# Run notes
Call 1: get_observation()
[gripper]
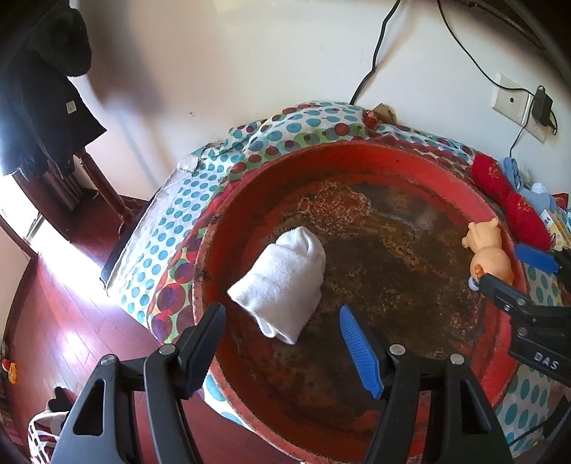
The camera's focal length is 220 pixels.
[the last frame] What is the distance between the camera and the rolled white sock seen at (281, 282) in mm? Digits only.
138
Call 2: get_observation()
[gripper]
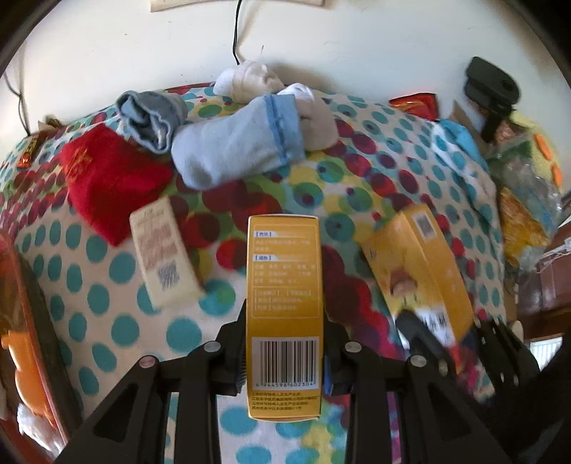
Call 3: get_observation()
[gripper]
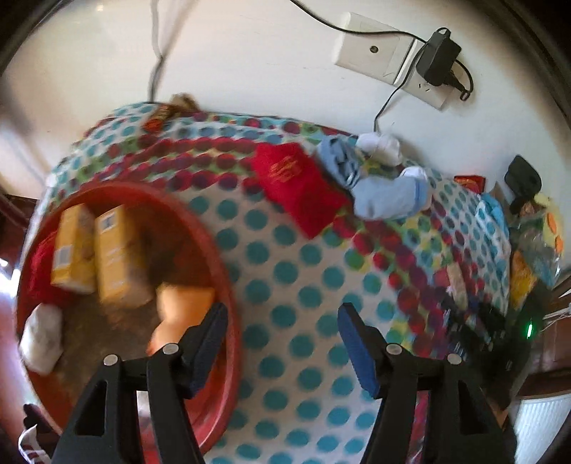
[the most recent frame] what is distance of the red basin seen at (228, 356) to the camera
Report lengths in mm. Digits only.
148
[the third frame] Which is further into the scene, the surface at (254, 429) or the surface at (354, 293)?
surface at (354, 293)
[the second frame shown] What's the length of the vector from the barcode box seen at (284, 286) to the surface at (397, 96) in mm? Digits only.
314
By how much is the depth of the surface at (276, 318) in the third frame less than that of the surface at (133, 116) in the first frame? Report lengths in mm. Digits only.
383
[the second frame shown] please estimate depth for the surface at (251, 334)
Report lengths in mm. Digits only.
80
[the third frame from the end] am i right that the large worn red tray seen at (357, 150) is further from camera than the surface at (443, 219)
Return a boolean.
true
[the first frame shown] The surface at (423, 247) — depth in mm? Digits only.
192
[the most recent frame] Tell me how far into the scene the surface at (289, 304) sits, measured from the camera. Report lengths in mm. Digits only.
207
